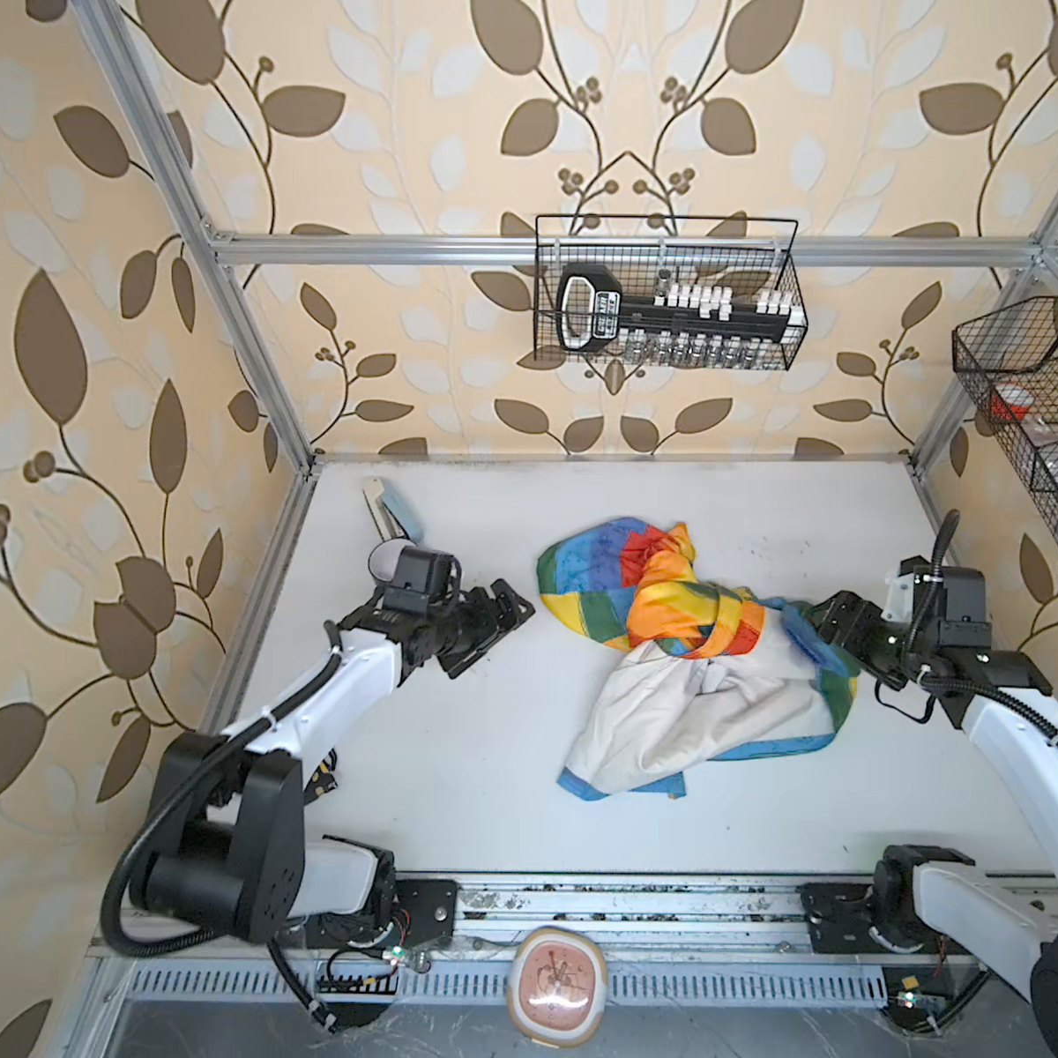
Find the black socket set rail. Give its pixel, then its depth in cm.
(676, 324), 85.0 cm
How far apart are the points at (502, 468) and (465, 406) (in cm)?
13.4
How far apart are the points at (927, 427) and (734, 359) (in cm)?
53.2
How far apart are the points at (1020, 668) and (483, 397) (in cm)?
88.6
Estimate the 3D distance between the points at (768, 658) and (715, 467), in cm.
42.3
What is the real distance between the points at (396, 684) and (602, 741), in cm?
33.0
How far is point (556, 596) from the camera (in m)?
1.014
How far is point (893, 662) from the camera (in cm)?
70.1
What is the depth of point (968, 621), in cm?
63.1
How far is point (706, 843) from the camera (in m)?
0.824
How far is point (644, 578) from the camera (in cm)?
100.3
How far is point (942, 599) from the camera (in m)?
0.640
